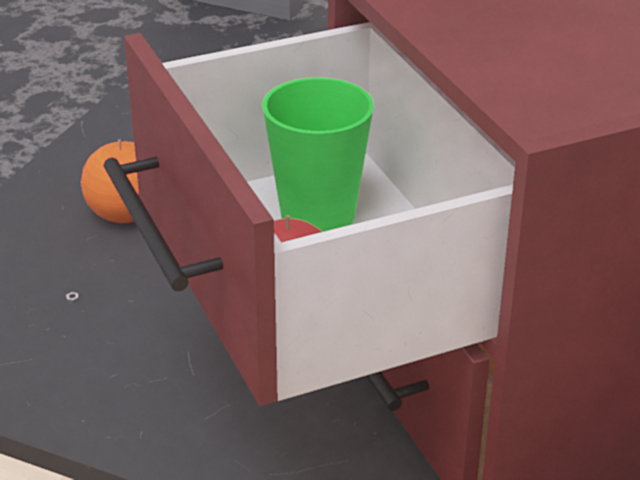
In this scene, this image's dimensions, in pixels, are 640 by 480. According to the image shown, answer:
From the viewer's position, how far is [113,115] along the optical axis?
1421mm

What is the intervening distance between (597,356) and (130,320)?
1.413 feet

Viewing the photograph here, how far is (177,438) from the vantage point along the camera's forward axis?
1025 millimetres

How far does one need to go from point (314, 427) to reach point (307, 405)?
0.03m

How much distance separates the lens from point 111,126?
1.40 meters

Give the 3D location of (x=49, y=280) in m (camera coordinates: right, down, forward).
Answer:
(-0.241, 0.036, 1.186)

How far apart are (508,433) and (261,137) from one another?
285 millimetres

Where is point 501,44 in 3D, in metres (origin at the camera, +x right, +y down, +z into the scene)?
(0.119, -0.128, 0.870)

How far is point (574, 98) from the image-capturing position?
31.99 inches

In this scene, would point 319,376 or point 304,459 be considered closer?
point 319,376

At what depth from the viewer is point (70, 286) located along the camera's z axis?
1.18 m

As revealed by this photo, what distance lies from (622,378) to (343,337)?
22.0cm

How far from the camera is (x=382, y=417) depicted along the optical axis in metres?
1.04

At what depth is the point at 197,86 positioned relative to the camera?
946mm

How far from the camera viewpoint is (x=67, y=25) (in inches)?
126.59

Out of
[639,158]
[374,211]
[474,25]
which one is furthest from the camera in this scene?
[374,211]

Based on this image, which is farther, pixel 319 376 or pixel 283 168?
pixel 283 168
